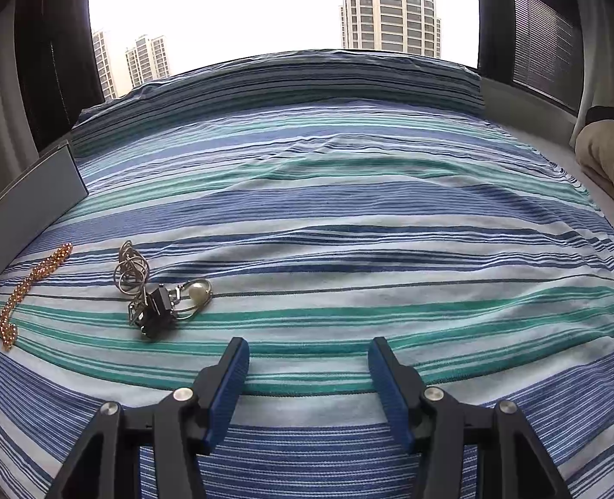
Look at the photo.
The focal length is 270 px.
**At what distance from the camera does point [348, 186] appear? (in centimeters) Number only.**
22.7

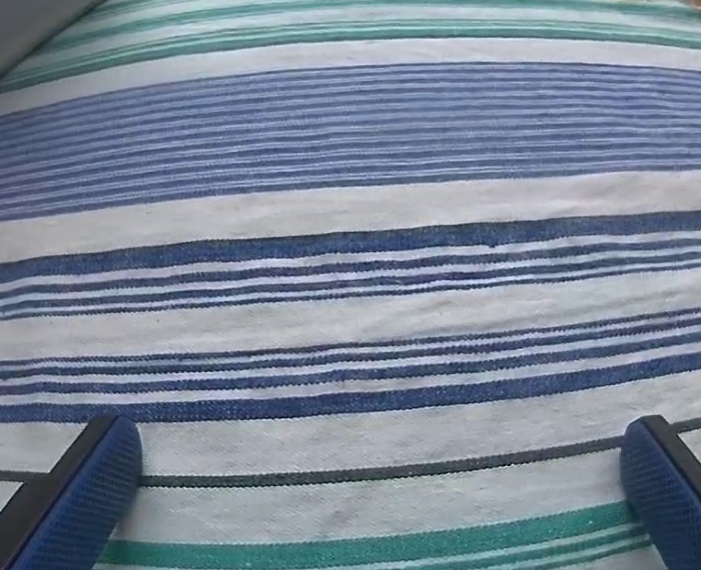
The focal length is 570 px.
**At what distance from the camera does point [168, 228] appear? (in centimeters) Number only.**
13.8

